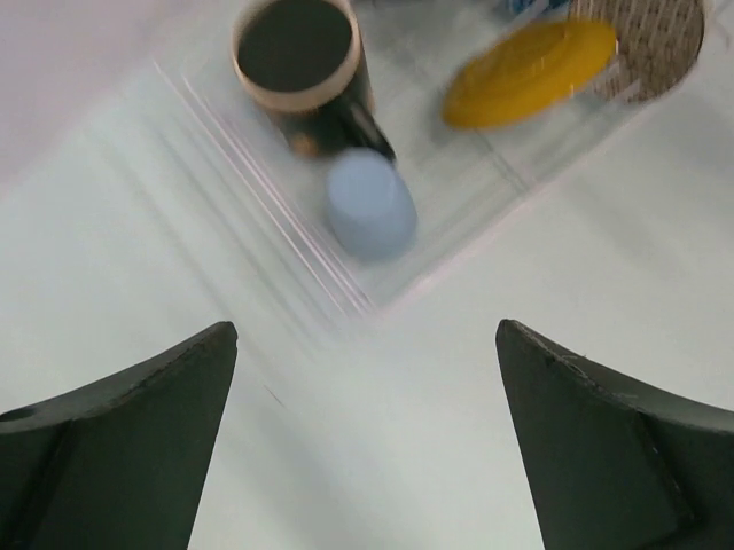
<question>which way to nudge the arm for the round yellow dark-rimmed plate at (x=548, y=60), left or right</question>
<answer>Pretty sure it's right.</answer>
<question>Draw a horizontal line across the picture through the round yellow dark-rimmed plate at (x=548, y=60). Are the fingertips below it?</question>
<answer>Yes.</answer>
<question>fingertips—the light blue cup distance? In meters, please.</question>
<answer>0.190 m away.</answer>
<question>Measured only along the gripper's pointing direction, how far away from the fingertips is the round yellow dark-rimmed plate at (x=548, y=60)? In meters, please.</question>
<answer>Approximately 0.271 m.</answer>
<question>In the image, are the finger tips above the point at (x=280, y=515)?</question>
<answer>Yes.</answer>
